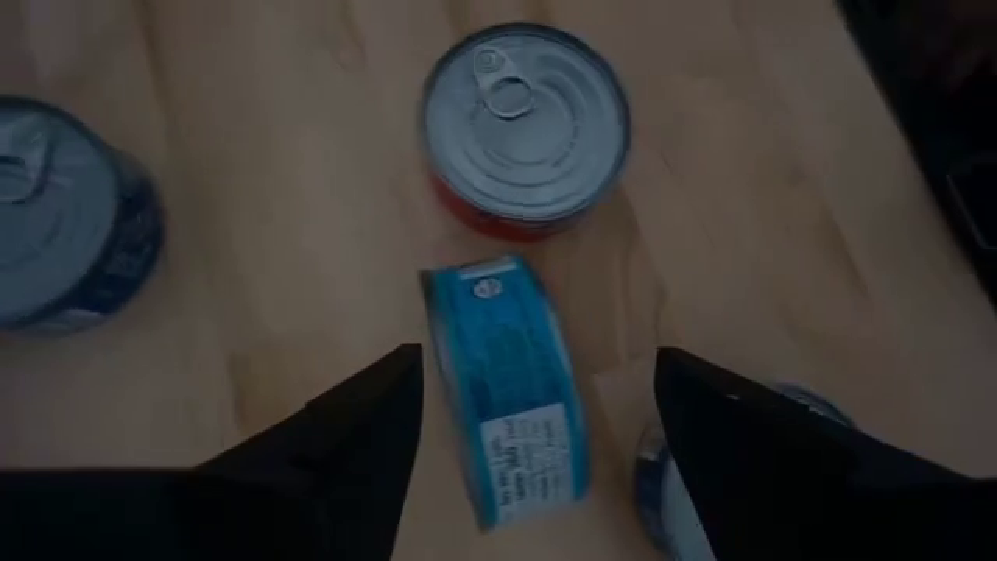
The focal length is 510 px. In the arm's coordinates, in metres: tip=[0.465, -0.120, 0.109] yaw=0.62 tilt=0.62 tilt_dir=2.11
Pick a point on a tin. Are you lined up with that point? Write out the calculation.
Tin: at (508, 398)
Spot straight below the gripper: (534, 382)
Gap right in the image ≈ -0.008 m
Gap up in the image ≈ -0.004 m
Image right, in the arm's axes = (cos(yaw), sin(yaw)) = (cos(0.62), sin(0.62)) = (0.814, 0.581)
Image up, in the arm's axes = (-sin(yaw), cos(yaw)) = (-0.581, 0.814)
Move = gap right · image right + gap up · image up = -0.008 · (0.814, 0.581) + (-0.004) · (-0.581, 0.814) = (-0.004, -0.008) m
New position = tip + move = (0.465, -0.120) + (-0.004, -0.008) = (0.461, -0.128) m
Distance to move = √((-0.004)² + (-0.008)²) = 0.009 m
Lined up (within 0.02 m)? 0.009 < 0.02, so yes
